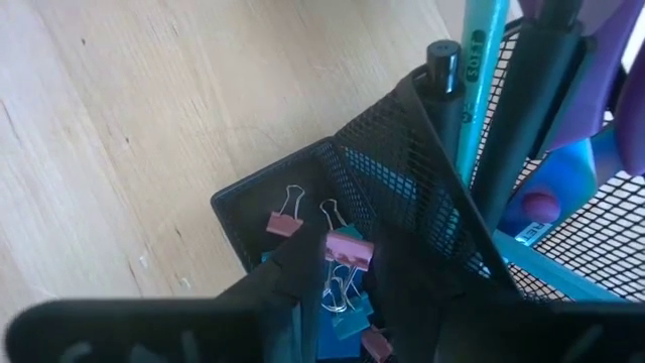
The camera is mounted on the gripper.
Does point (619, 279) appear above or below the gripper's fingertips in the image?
below
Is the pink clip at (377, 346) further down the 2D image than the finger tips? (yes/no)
yes
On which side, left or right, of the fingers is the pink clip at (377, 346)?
right
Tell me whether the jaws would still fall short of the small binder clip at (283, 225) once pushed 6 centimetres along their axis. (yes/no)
no
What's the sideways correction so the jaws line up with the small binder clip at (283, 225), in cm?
left 2.9
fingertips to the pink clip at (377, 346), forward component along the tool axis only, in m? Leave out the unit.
0.012
